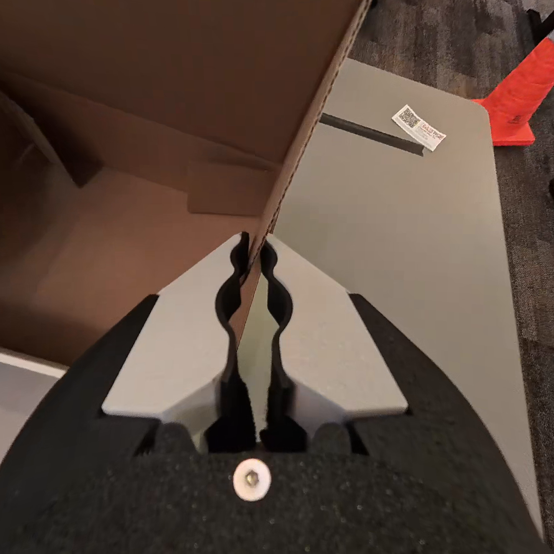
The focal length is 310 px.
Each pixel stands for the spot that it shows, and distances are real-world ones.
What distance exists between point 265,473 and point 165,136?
0.286 metres

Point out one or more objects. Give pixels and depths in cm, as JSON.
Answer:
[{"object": "orange cone", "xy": [547, 66], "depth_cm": 132.5}, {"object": "small white sticker", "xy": [419, 126], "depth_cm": 53.4}, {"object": "open box", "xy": [49, 257], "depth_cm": 31.3}]

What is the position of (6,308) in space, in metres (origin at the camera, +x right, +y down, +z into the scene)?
(-0.268, 0.031, 0.287)

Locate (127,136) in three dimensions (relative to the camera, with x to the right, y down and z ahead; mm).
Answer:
(-145, -135, 284)

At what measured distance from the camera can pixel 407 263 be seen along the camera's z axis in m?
0.427

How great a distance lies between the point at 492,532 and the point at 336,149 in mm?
483

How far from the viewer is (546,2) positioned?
2.392 m

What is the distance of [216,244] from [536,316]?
1.484 metres

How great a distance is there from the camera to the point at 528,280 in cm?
138.4

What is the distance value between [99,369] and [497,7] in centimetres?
326.0

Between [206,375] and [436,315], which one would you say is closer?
[206,375]

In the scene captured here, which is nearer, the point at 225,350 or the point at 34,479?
the point at 34,479

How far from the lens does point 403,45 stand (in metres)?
1.786

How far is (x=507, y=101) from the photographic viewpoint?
58.14 inches

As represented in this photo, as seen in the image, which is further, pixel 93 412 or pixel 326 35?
pixel 326 35

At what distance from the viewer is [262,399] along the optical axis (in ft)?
1.055

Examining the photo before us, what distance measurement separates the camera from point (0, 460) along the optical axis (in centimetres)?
25.1

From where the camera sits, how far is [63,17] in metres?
0.164
